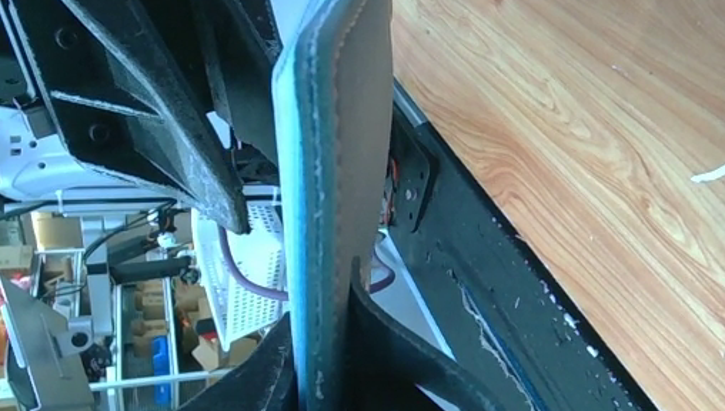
please estimate depth for the spot at (443, 214)
Give it in cm. Say it as you would aloud.
forty-eight centimetres

Which is the closer of the two, the spot at (86, 224) or the spot at (318, 96)?
the spot at (318, 96)

From the camera, how far is the spot at (701, 56) in cm? Say it as you would aloud.
twenty-six centimetres

